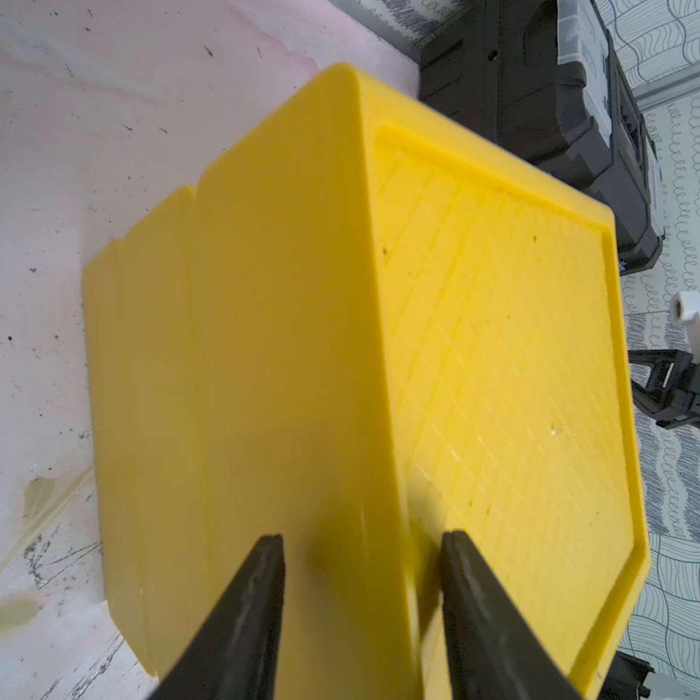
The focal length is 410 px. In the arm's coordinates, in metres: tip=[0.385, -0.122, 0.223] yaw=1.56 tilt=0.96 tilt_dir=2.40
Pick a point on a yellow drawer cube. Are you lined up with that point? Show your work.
Yellow drawer cube: pixel (290, 348)
Going straight down, the gripper lands at: (364, 559)
Gap right in the picture ~ -0.019 m
Gap up in the picture ~ 0.045 m
Picture right, in the arm's axes = (cos(yaw), sin(yaw)) = (cos(1.56), sin(1.56)) = (0.011, 1.000)
Picture up, in the arm's axes = (-sin(yaw), cos(yaw)) = (-1.000, 0.011)
Move = gap right * picture right + gap up * picture up = -0.019 * (0.011, 1.000) + 0.045 * (-1.000, 0.011) = (-0.045, -0.019) m
Target = tip + move = (0.385, -0.122) + (-0.045, -0.019) = (0.340, -0.141) m
Distance to move = sqrt((-0.045)**2 + (-0.019)**2) = 0.049 m
Lined up (within 0.02 m)? 0.049 >= 0.02, so no
